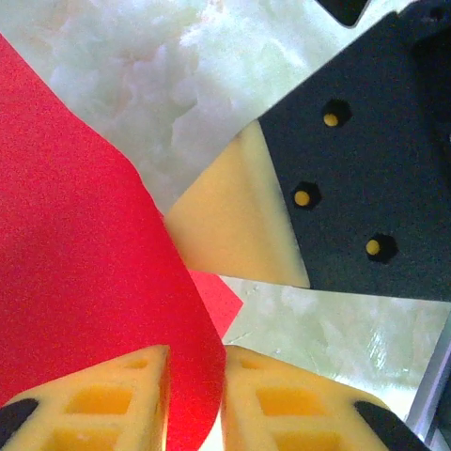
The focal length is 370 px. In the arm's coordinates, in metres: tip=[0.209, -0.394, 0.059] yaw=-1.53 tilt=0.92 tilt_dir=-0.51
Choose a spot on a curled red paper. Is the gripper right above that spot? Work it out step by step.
Curled red paper: at (12, 236)
Going straight down, the gripper lands at: (123, 332)
Error right in the picture ≈ -0.041 m
Error up in the picture ≈ 0.031 m
Picture right, in the arm's axes = (cos(yaw), sin(yaw)) = (cos(-1.53), sin(-1.53)) = (0.041, -0.999)
Picture up, in the arm's axes = (-sin(yaw), cos(yaw)) = (0.999, 0.041)
Move = error right × picture right + error up × picture up = -0.041 × (0.041, -0.999) + 0.031 × (0.999, 0.041) = (0.029, 0.042) m
Goal = tip + move = (0.209, -0.394) + (0.029, 0.042) = (0.238, -0.352) m
Distance to move = √(0.029² + 0.042²) = 0.051 m
Lined up (within 0.02 m)? 0.051 ≥ 0.02, so no
